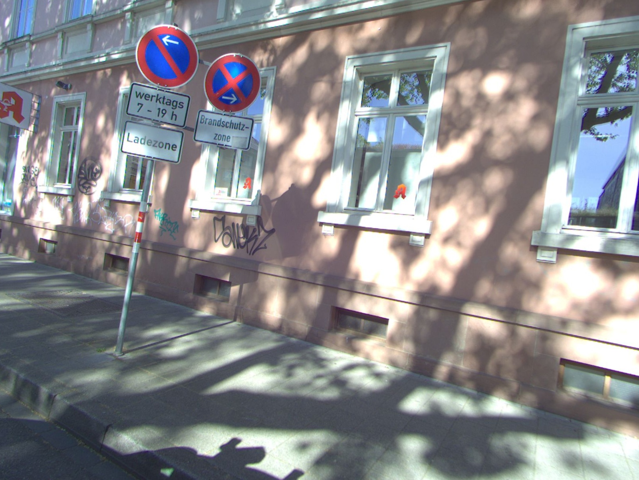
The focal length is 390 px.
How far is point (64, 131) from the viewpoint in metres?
9.04

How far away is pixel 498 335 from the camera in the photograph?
3959mm

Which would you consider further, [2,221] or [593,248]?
[2,221]

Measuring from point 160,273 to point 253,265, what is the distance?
205 cm

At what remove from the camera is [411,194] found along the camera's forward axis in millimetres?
5241

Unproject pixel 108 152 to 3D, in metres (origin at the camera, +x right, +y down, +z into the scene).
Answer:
(-4.14, -1.65, 7.77)

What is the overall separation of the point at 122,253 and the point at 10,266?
115 inches

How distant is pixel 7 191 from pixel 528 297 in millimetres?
12523

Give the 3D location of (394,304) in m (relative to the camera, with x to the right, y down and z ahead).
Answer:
(0.87, 0.71, 4.54)

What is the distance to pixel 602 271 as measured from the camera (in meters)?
3.64

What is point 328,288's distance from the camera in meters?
5.00

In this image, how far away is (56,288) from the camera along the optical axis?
21.4 feet

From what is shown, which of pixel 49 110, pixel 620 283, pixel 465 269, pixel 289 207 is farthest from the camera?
pixel 49 110

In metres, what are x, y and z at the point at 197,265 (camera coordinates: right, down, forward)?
(-1.92, 0.38, 6.22)

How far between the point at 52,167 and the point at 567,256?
10.1 metres

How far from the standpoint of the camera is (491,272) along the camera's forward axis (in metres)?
4.13

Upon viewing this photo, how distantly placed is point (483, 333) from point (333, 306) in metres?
1.76

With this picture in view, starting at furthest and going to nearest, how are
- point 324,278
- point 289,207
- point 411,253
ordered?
point 289,207
point 324,278
point 411,253

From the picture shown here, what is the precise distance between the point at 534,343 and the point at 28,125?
11.0 metres

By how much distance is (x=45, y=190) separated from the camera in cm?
877

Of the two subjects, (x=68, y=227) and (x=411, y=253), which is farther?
(x=68, y=227)

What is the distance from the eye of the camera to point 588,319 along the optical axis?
3.64 meters
